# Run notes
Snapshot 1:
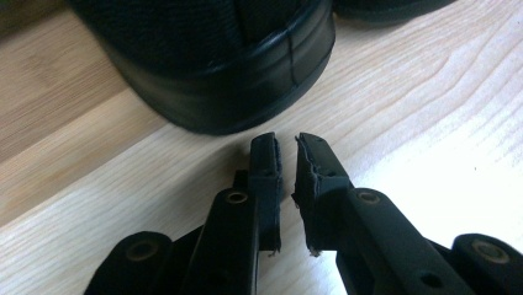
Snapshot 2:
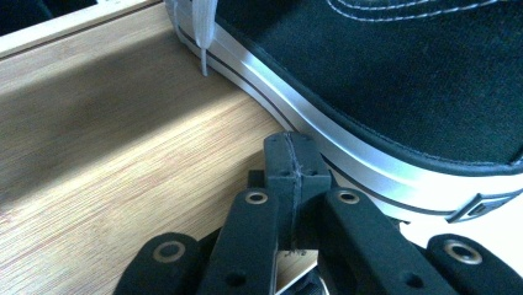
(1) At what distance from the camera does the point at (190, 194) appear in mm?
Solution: approximately 114 mm
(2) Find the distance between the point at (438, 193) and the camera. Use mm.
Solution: approximately 78 mm
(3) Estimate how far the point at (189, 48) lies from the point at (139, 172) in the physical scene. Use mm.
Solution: approximately 88 mm
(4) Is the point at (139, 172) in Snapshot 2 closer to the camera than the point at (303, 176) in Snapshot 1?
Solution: no
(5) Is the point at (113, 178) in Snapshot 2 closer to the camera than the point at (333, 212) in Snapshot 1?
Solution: no
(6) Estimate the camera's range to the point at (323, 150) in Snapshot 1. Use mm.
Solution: approximately 86 mm
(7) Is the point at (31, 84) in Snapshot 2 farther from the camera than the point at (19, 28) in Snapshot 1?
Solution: yes
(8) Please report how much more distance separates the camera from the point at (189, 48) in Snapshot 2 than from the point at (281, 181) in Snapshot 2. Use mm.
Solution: approximately 91 mm
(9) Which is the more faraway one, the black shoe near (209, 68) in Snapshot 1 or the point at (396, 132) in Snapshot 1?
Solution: the point at (396, 132) in Snapshot 1
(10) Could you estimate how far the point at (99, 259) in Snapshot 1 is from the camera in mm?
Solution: approximately 115 mm
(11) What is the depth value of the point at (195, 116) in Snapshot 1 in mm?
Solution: approximately 95 mm
